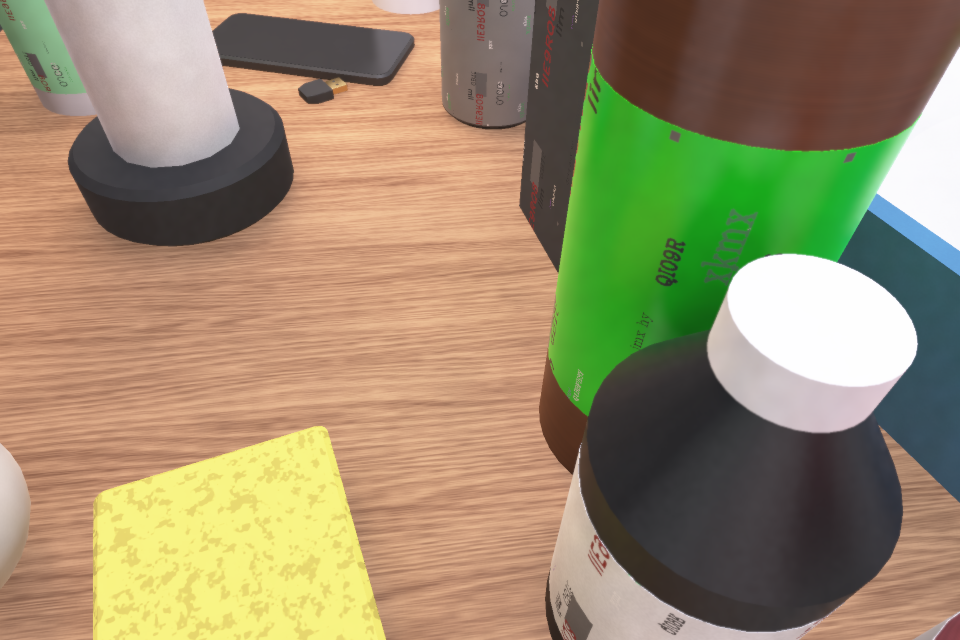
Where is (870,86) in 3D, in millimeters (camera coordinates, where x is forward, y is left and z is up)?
(120, -72, 43)

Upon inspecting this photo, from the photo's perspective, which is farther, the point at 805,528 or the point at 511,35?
the point at 511,35

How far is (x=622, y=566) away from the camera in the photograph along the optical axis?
137 millimetres

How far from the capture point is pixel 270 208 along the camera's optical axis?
344mm

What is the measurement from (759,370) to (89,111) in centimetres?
44.8

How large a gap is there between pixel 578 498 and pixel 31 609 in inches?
7.34

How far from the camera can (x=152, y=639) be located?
17.3 centimetres

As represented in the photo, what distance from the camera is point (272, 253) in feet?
1.08

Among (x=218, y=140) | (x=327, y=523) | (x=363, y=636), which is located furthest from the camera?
(x=218, y=140)

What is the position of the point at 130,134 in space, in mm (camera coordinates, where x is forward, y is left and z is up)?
(305, 165, 88)

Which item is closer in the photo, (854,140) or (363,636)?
(854,140)

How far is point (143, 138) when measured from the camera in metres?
0.30

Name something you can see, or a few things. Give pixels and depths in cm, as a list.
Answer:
- bottle (738, 467): 11.5 cm
- plug (321, 90): 42.7 cm

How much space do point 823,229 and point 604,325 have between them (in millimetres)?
61

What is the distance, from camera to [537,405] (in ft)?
0.88

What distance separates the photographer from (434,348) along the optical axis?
288 millimetres

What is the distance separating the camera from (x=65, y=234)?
1.100ft

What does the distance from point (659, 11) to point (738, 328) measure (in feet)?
0.21
